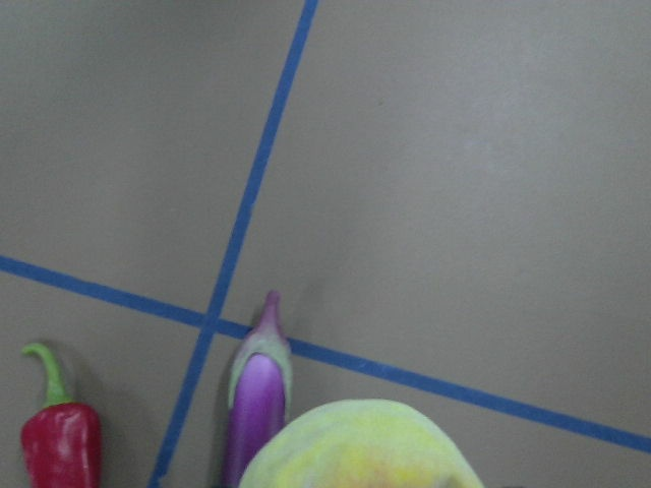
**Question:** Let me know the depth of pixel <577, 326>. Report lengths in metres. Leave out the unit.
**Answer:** 0.336

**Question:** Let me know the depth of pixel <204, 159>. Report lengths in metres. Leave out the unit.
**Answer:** 0.350

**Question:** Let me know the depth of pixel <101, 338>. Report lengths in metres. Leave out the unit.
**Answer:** 0.327

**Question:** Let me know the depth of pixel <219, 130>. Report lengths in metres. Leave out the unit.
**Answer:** 0.353

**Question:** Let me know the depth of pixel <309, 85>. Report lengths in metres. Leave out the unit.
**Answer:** 0.361

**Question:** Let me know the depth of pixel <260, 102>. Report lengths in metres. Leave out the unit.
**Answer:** 0.358

